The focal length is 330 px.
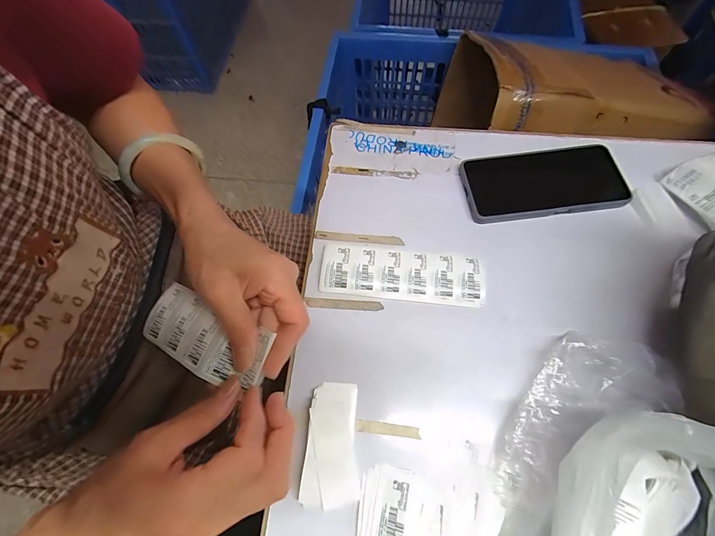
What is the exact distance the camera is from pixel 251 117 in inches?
56.66

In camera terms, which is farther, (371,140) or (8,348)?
(371,140)

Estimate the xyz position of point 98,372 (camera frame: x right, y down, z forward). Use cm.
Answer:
(-21.4, 8.7, 27.2)

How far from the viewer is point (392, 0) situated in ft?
4.756

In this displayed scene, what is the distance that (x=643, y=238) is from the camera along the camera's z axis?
35.2cm

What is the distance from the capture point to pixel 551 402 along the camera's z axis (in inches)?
10.35

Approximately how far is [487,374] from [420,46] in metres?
0.915

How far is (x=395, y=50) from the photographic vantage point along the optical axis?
914mm

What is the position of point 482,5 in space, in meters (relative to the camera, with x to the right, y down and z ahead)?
(0.523, -1.106, 1.383)

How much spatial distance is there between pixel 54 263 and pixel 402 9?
5.748 feet

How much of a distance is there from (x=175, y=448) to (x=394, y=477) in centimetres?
16.1

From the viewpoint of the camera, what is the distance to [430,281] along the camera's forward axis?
12.55 inches

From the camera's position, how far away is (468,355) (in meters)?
0.305

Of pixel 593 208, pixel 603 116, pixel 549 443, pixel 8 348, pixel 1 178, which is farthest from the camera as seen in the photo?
pixel 603 116

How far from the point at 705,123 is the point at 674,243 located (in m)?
0.435

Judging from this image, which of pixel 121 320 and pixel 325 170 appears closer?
pixel 121 320

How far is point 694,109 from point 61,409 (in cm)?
99.2

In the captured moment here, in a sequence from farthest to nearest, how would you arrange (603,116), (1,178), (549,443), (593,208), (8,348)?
1. (603,116)
2. (593,208)
3. (549,443)
4. (8,348)
5. (1,178)

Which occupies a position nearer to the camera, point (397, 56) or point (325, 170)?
point (325, 170)

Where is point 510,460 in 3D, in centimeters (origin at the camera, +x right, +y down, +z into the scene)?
(11.8, 14.9, 25.5)

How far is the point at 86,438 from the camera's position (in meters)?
0.276

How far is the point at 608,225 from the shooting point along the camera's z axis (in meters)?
0.363

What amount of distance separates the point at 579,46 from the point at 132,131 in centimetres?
101.2
